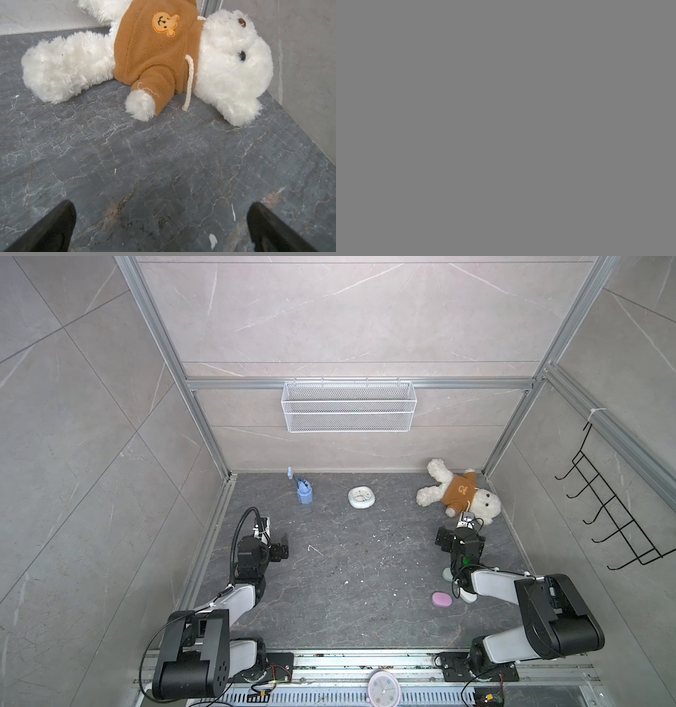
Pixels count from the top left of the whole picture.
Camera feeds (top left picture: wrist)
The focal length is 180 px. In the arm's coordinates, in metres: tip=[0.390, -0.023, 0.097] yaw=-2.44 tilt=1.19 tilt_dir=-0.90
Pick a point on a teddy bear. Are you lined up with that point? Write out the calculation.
Teddy bear: at (157, 50)
Where the gripper would land, going straight down: (152, 237)
Error right in the picture ≈ -0.002 m
Error up in the picture ≈ 0.167 m
Picture right, in the arm's axes = (cos(yaw), sin(yaw)) = (cos(-2.44), sin(-2.44)) = (-0.764, -0.645)
Picture up, in the arm's axes = (-sin(yaw), cos(yaw)) = (0.645, -0.764)
Move = error right × picture right + error up × picture up = -0.002 × (-0.764, -0.645) + 0.167 × (0.645, -0.764) = (0.109, -0.126) m
New position = tip + move = (0.390, -0.023) + (0.109, -0.126) = (0.499, -0.149) m
Length of the move = √(0.109² + (-0.126)²) = 0.167 m
Lined up (within 0.02 m)? 0.167 ≥ 0.02, so no
